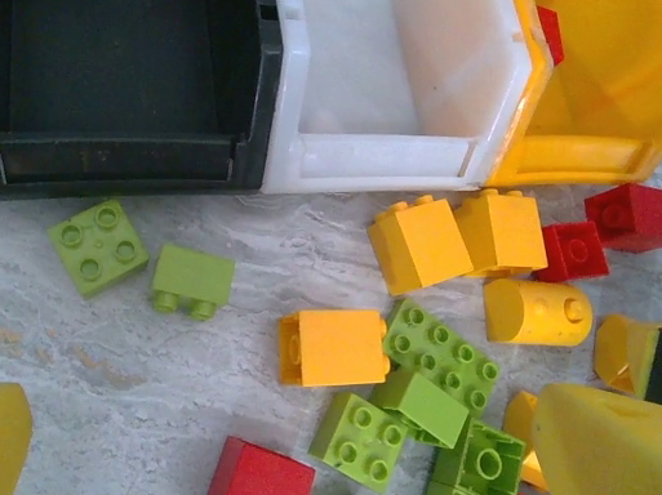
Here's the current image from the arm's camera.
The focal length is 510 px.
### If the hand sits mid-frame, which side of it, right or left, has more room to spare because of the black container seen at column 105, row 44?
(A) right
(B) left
(A) right

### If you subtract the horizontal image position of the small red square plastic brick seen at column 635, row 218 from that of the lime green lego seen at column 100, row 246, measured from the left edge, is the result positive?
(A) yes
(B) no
(B) no

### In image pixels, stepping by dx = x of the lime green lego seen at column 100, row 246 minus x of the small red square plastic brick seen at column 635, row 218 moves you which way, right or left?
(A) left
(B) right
(A) left

